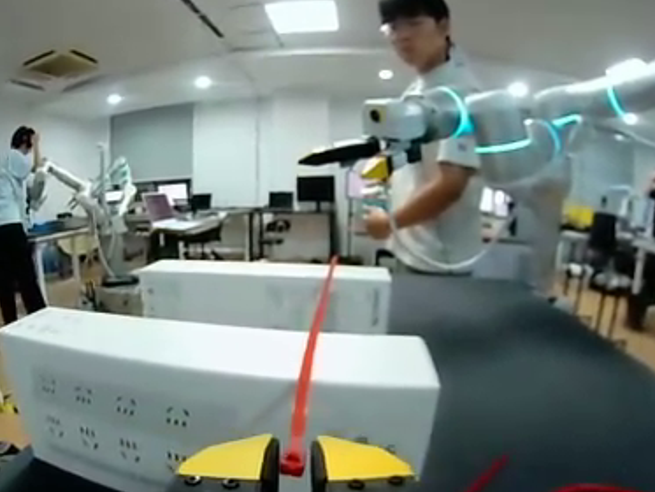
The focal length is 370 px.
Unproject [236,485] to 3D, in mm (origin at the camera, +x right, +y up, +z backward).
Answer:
(-23, -61, -79)

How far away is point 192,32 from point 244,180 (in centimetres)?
249.4

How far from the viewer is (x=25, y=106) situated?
3.59 metres

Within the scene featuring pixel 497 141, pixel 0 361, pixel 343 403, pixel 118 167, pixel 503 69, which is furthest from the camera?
pixel 503 69

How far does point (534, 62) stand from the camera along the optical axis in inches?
137.17

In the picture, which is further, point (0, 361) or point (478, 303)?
point (0, 361)

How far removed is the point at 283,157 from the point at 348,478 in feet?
17.25

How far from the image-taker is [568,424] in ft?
0.89

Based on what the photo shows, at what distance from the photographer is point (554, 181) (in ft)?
7.26

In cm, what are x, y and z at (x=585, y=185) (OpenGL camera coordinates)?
(393.1, 100.3, -463.2)

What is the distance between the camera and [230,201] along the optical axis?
17.320ft

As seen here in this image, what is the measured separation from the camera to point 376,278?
37.3cm

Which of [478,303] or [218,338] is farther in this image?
[478,303]

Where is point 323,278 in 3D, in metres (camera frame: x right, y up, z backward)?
(-0.003, -0.033, -0.375)

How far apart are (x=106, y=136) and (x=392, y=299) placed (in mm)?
6379

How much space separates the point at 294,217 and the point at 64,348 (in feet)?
15.18

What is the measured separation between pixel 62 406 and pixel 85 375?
42mm

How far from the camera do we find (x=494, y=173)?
58.3 cm

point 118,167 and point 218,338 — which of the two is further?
point 118,167

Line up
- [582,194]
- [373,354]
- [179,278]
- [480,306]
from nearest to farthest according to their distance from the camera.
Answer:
[373,354]
[179,278]
[480,306]
[582,194]

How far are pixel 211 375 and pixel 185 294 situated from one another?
0.25 m

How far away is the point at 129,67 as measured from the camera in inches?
142.02

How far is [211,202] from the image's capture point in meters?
5.30
